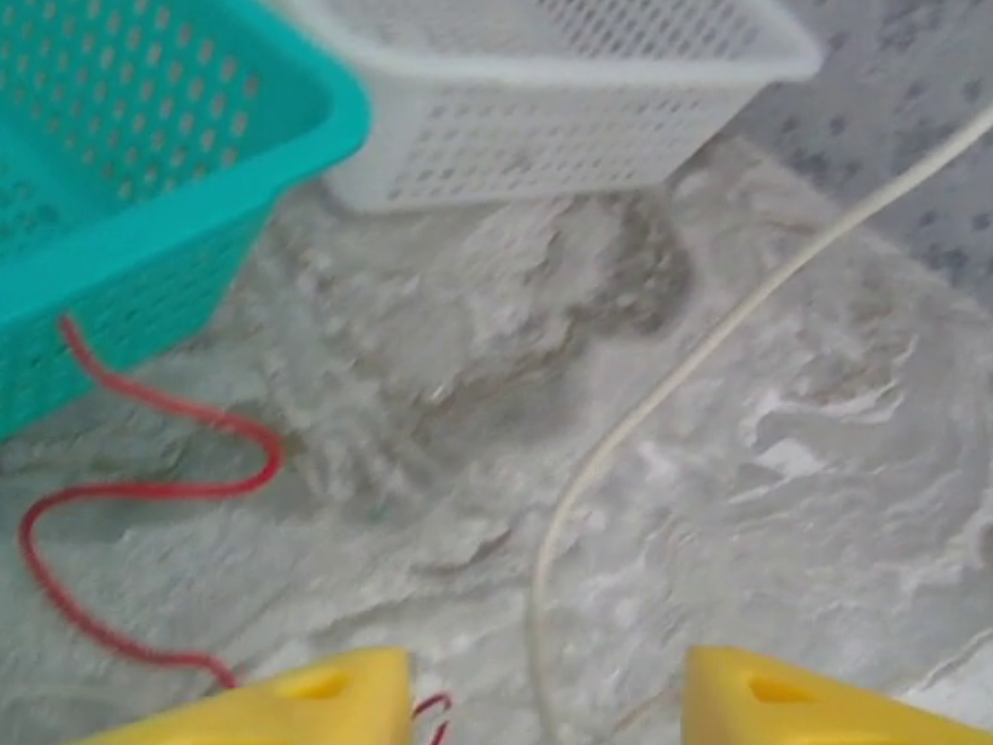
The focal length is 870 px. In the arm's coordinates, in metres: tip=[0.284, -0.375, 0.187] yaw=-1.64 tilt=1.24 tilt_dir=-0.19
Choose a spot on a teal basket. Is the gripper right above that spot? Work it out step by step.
Teal basket: at (69, 122)
Where the gripper would land: below the picture
Gap right in the picture ≈ -0.146 m
Gap up in the picture ≈ 0.256 m
Picture right, in the arm's axes = (cos(yaw), sin(yaw)) = (cos(-1.64), sin(-1.64)) = (-0.069, -0.998)
Picture up, in the arm's axes = (-sin(yaw), cos(yaw)) = (0.998, -0.069)
Move = gap right × picture right + gap up × picture up = -0.146 × (-0.069, -0.998) + 0.256 × (0.998, -0.069) = (0.266, 0.128) m
New position = tip + move = (0.284, -0.375) + (0.266, 0.128) = (0.550, -0.247) m
Distance to move = √(0.266² + 0.128²) = 0.295 m
Lined up (within 0.02 m)? 0.295 ≥ 0.02, so no
